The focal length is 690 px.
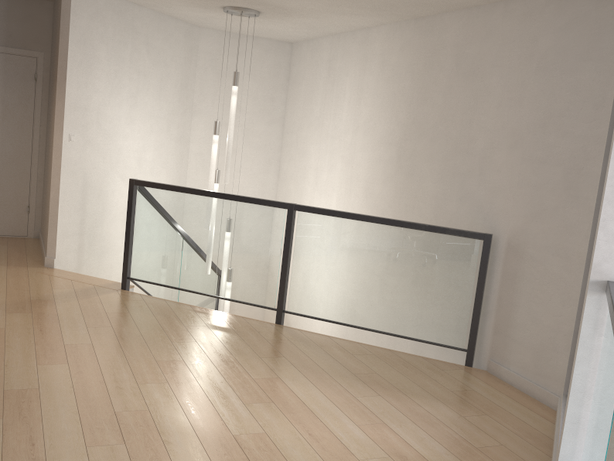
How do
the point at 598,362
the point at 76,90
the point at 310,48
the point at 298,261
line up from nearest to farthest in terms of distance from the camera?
the point at 598,362 < the point at 298,261 < the point at 76,90 < the point at 310,48

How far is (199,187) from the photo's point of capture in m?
8.76

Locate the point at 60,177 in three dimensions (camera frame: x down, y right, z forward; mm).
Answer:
(-506, -2350, 6583)

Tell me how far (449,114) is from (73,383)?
353 cm

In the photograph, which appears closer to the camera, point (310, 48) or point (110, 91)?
point (110, 91)

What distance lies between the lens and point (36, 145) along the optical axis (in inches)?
312

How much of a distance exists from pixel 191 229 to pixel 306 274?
1.11m

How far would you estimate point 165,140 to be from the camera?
8115 millimetres

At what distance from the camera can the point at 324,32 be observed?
7.69 metres

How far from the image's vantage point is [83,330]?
493 centimetres

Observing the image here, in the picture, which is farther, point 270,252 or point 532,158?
point 270,252

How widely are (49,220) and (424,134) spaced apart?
3.66 meters

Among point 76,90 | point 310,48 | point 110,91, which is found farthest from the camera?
point 310,48

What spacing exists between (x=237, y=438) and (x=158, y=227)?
2.89 metres

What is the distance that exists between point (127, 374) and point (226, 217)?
1895 millimetres

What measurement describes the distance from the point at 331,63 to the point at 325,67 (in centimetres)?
16

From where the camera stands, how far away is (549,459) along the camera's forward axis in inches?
144

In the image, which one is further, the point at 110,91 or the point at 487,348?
the point at 110,91

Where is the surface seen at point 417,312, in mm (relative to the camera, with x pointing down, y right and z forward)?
(621, 846, 5211)

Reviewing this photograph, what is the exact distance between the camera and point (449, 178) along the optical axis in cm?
558

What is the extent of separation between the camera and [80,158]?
680 centimetres

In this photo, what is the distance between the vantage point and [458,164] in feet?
18.0

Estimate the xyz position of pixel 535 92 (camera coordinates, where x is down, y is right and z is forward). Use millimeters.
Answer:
(-951, 1575, 4704)
